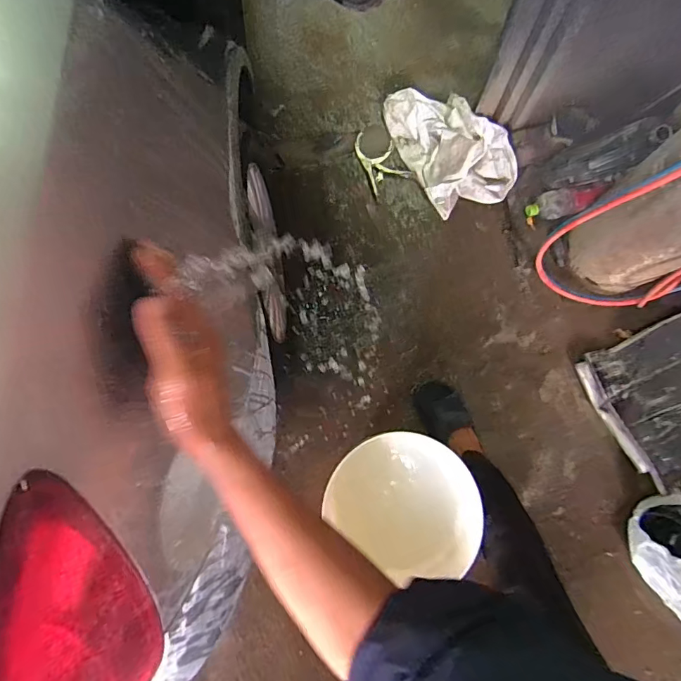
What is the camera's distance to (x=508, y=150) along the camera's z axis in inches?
49.95

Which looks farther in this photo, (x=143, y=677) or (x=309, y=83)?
(x=309, y=83)

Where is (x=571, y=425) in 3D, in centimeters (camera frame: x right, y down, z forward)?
(61.2, 21.7, 124.5)

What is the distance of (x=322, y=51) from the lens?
4.536 feet

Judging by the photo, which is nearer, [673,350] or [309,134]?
[673,350]

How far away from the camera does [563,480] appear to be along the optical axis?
48.58 inches

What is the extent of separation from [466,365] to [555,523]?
45.3cm

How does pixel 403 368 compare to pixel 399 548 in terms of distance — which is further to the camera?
pixel 403 368

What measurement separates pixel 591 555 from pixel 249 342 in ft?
3.53

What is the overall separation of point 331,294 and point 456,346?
38.8 centimetres

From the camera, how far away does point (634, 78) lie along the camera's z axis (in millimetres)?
1082

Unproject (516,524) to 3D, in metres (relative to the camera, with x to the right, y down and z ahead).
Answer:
(0.325, 0.333, 0.881)

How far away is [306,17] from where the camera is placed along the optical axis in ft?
4.55

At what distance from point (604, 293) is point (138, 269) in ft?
4.14

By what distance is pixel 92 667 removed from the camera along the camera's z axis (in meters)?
0.34

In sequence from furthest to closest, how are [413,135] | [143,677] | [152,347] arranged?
[413,135] > [143,677] > [152,347]

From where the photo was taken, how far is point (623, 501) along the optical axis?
116.9cm

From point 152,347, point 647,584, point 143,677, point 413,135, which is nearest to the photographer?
point 152,347

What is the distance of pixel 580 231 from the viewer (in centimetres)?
117.5

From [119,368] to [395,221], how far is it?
109.6cm

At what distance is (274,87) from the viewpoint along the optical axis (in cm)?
138.3

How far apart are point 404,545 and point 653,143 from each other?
107.8 cm

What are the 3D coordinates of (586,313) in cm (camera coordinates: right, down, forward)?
(67.4, -8.1, 126.6)
